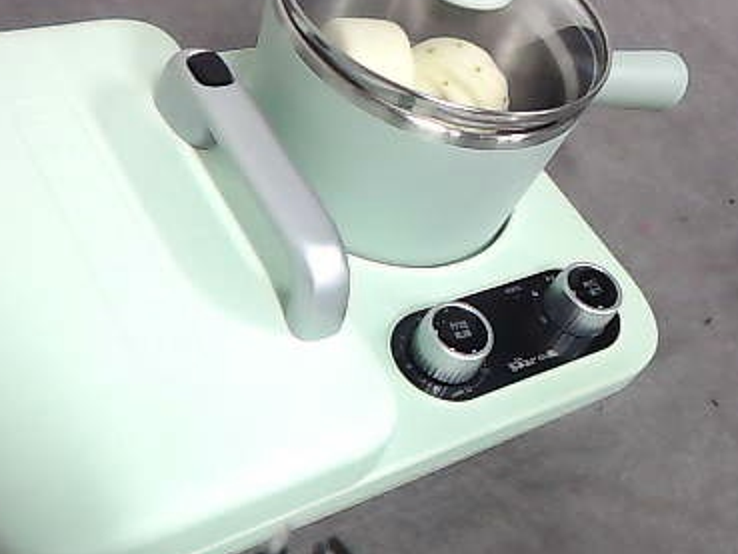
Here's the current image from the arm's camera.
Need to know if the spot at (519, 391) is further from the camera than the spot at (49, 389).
yes
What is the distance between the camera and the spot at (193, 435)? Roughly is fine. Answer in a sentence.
It's 32 centimeters away.
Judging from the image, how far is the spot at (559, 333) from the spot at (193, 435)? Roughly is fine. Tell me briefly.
Close to 21 centimeters.
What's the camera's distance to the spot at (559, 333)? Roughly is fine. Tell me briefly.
Estimated at 45 centimeters.
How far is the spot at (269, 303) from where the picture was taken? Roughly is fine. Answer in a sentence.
It's roughly 36 centimeters from the lens.
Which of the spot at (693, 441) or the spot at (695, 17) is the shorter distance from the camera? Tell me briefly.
Going with the spot at (693, 441).
